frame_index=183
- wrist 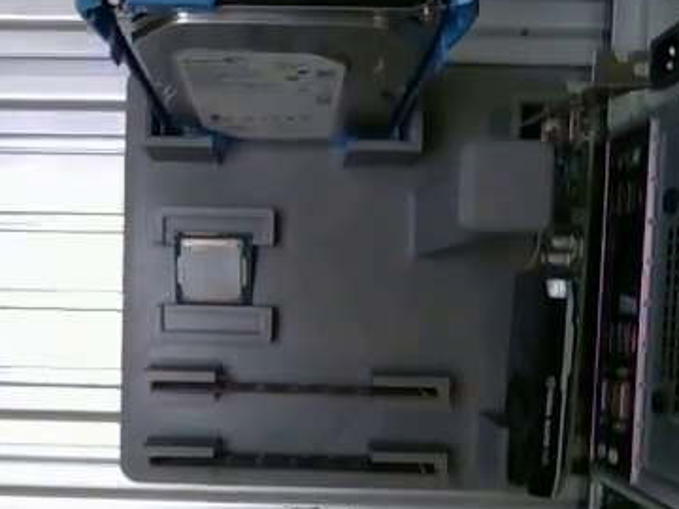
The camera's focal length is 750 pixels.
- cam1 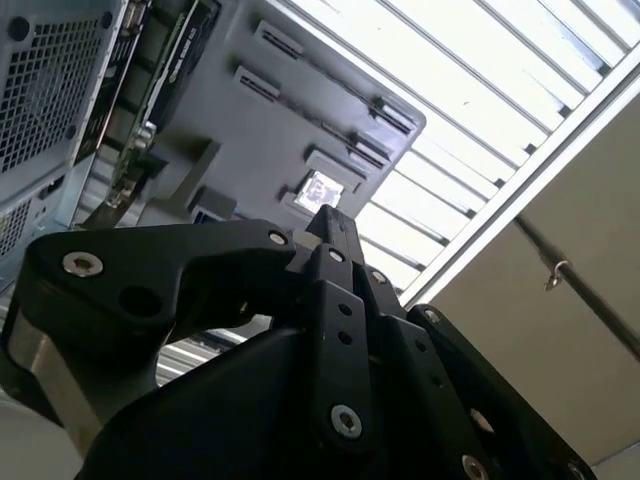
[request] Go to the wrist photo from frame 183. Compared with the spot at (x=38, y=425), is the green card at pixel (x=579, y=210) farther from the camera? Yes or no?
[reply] no
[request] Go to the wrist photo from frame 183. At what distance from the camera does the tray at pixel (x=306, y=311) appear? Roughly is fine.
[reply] From the look of it, the tray at pixel (x=306, y=311) is 14 inches from the camera.
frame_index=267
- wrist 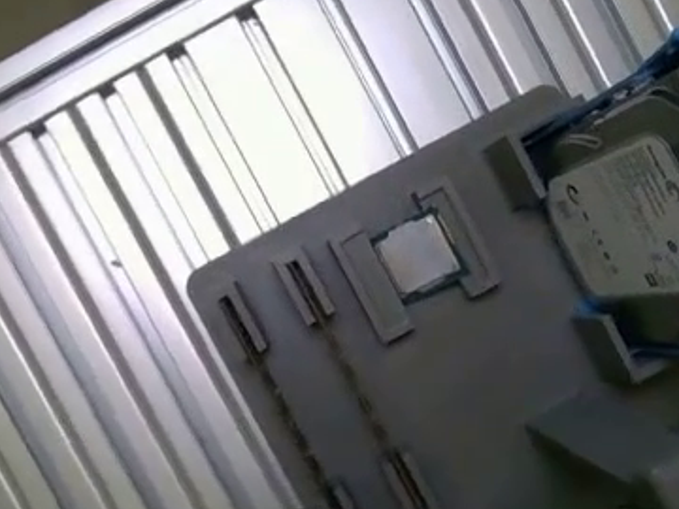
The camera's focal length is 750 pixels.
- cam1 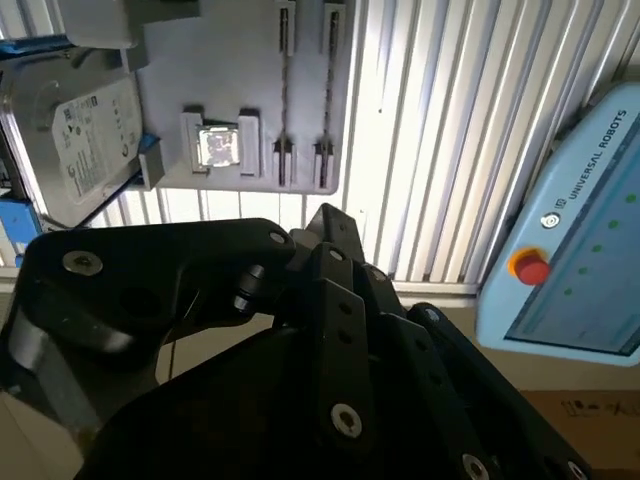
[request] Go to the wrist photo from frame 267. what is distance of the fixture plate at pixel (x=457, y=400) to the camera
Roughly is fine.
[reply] The depth of the fixture plate at pixel (x=457, y=400) is 15 inches.
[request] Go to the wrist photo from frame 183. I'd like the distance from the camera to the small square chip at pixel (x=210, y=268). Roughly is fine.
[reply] Seen from the camera, the small square chip at pixel (x=210, y=268) lies at a depth of 14 inches.
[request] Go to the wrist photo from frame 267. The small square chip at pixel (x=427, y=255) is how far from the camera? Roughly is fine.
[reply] From where the picture was taken, the small square chip at pixel (x=427, y=255) is about 14 inches away.
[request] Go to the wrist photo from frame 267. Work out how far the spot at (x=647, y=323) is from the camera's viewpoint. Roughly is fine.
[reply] The picture puts the spot at (x=647, y=323) at a depth of 13 inches.
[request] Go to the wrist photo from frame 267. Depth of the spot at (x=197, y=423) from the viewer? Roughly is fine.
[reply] The spot at (x=197, y=423) lies at roughly 14 inches from the camera.
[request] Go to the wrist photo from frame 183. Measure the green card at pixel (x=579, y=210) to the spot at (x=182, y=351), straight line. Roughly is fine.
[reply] The real-world distance between the green card at pixel (x=579, y=210) and the spot at (x=182, y=351) is approximately 7 inches.
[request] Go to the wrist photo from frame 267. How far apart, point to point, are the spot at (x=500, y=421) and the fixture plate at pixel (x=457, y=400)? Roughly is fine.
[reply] A string stretched from the spot at (x=500, y=421) to the fixture plate at pixel (x=457, y=400) would measure 1 inch.
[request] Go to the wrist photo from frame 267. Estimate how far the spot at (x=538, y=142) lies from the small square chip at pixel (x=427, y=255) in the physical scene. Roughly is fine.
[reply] The distance of the small square chip at pixel (x=427, y=255) from the spot at (x=538, y=142) is about 3 inches.
